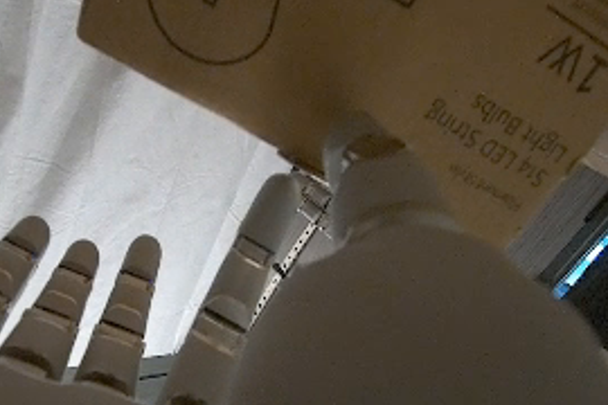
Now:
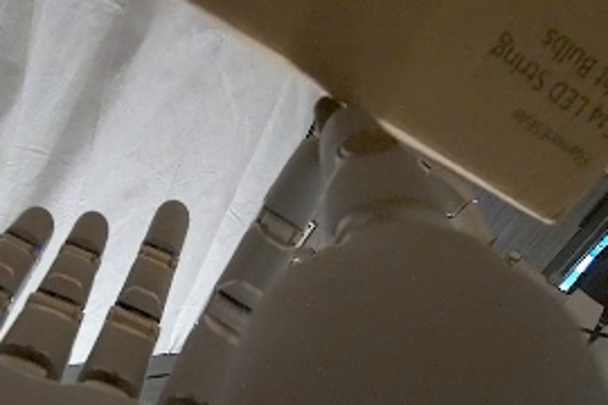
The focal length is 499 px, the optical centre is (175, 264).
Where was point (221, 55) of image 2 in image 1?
hidden
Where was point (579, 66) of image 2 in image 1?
[507, 125]
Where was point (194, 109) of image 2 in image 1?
[192, 113]
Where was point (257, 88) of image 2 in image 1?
hidden
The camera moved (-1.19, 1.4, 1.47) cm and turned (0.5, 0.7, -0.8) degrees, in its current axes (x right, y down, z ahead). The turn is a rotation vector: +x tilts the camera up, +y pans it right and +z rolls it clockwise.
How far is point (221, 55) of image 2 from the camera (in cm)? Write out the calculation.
In image 1: hidden, so can't triangulate
Depth by eye ≈ 90.0 cm
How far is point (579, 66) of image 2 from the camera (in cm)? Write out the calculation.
In image 1: (507, 125)
Lens distortion: small, but non-square pixels can throw off triangulation
Depth by eye ≈ 13.3 cm
